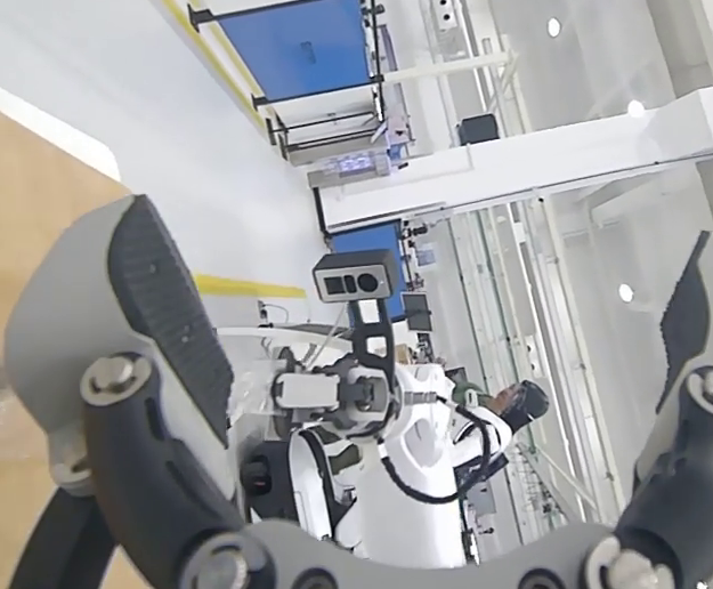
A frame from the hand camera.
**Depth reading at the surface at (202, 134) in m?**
Around 3.20 metres.

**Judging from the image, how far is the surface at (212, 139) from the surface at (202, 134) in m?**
Around 0.14 metres.

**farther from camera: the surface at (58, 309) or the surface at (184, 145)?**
The surface at (184, 145).

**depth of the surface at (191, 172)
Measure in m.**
Around 2.92 metres.

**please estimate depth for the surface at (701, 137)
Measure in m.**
Around 4.62 metres.

